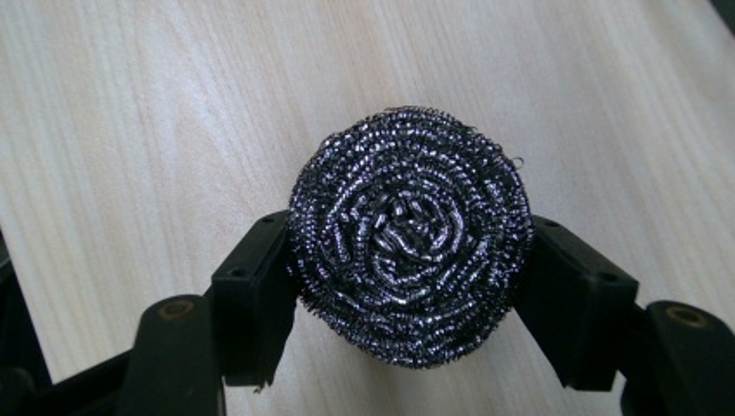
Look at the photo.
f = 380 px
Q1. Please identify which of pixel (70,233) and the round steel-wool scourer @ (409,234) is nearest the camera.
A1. The round steel-wool scourer @ (409,234) is closer to the camera.

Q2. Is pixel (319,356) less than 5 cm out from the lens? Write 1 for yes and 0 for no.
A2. 0

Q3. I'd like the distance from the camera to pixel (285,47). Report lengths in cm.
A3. Estimated at 12.1 cm.

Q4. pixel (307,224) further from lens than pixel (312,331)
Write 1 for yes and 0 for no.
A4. 0

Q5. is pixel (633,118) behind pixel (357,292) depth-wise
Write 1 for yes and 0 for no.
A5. 1

